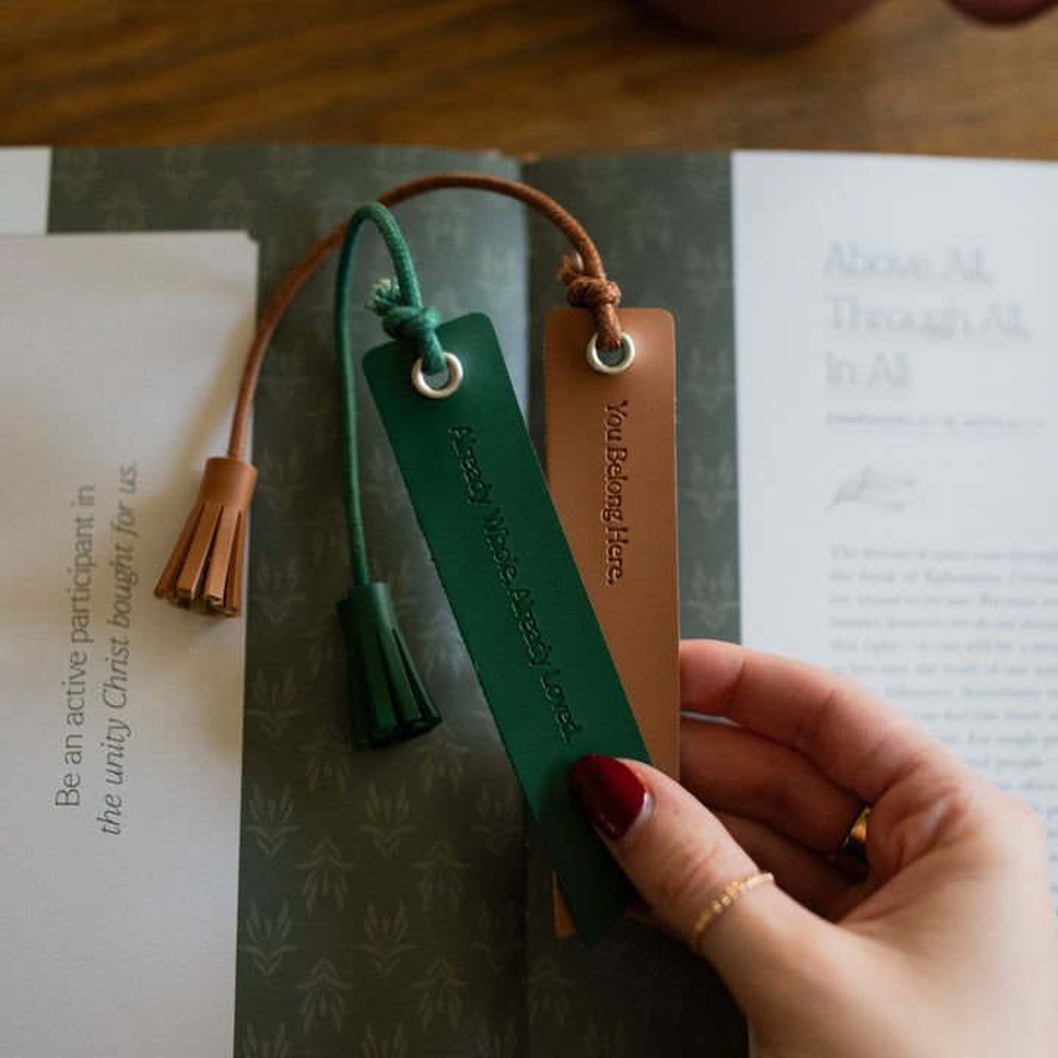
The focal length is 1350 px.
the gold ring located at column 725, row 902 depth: 228 mm
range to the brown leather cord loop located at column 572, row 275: 262 mm
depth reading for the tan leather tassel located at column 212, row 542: 274 mm
